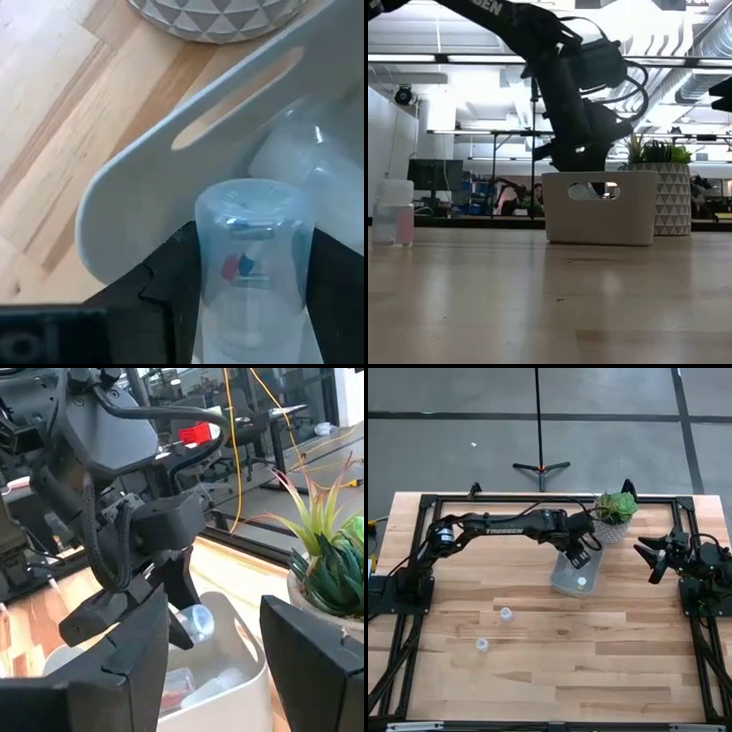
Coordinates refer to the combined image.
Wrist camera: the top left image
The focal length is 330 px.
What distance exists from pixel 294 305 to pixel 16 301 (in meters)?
0.15

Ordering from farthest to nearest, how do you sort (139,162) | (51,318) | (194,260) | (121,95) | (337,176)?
(121,95)
(337,176)
(139,162)
(194,260)
(51,318)

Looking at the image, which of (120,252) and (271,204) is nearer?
(271,204)

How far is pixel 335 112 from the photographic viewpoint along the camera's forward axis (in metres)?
0.15

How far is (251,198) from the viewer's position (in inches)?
3.78

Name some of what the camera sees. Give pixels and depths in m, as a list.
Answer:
- small translucent pill bottle (253,253): 0.085 m

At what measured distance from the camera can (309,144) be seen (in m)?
0.15

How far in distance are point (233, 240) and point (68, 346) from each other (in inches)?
2.17

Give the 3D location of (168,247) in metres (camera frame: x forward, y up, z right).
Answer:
(0.085, -0.017, -0.003)

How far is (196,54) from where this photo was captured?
18.0cm

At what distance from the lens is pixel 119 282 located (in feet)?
0.23

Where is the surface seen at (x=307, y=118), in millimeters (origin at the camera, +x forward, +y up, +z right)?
(149, 30, 60)

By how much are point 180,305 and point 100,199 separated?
4.7cm

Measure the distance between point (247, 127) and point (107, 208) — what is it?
0.07 metres

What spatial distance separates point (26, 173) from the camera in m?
0.19

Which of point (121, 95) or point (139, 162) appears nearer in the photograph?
point (139, 162)

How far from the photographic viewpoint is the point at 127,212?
0.12 metres

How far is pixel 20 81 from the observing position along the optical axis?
19.3 centimetres
